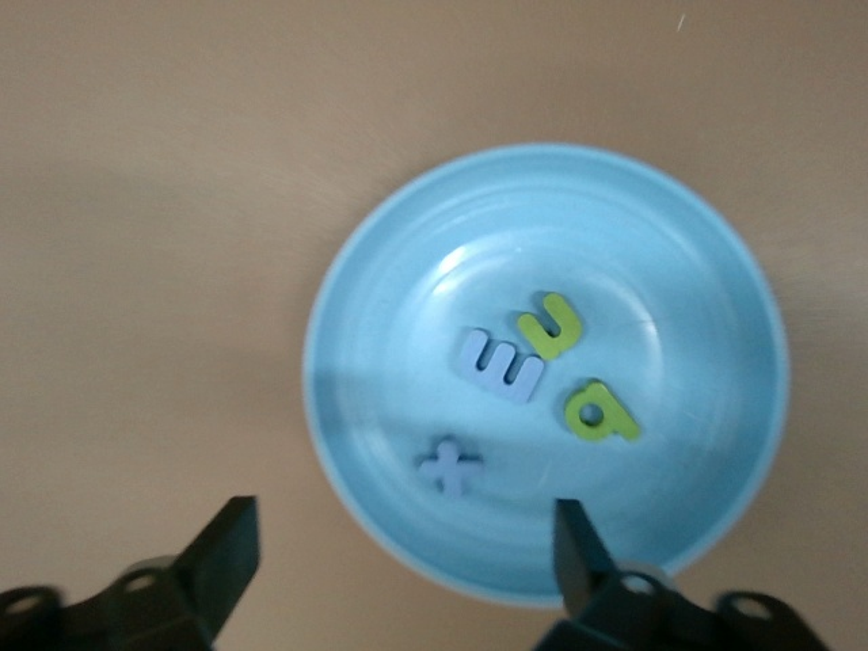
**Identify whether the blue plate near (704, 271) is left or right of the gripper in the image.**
right

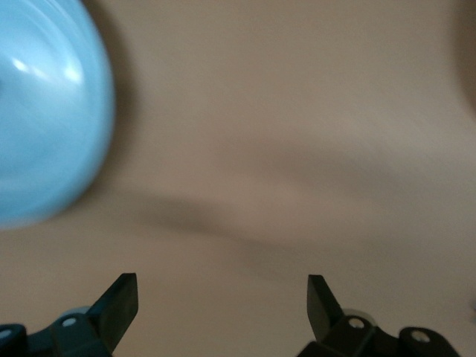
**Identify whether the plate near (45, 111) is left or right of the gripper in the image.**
left

